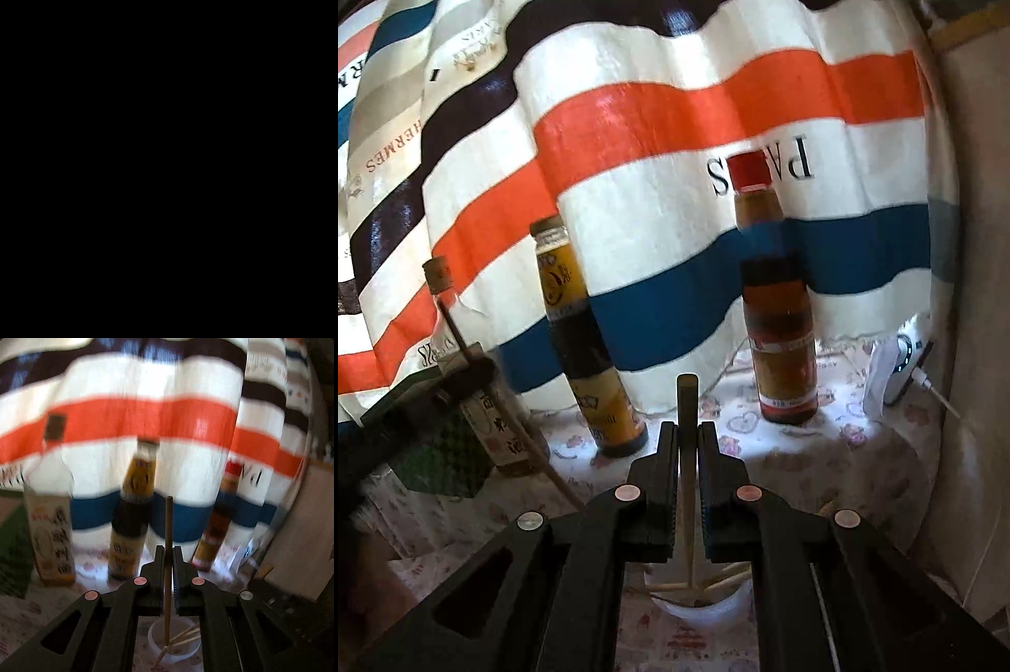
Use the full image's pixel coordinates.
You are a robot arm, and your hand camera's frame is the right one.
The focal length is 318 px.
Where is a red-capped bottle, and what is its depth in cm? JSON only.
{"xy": [782, 319], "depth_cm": 26.7}
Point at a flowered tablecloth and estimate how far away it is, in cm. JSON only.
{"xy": [842, 466], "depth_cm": 27.1}
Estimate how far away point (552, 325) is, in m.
0.268
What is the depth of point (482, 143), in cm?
20.6
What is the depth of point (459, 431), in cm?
29.1
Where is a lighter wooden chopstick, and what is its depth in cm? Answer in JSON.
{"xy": [687, 397], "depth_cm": 11.2}
